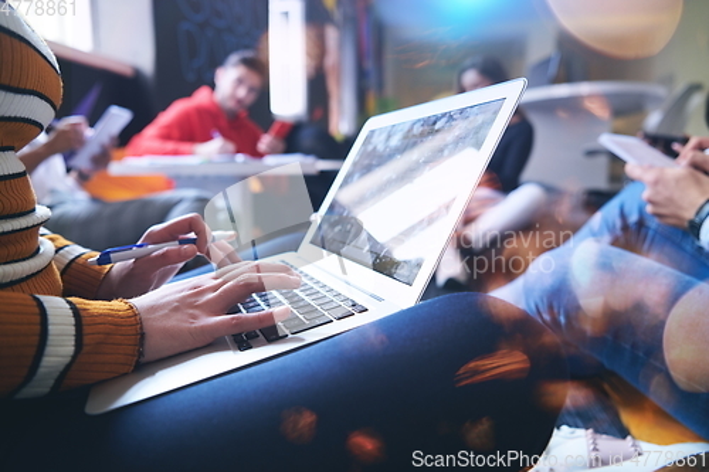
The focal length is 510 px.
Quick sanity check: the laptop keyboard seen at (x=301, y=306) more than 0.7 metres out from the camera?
No.
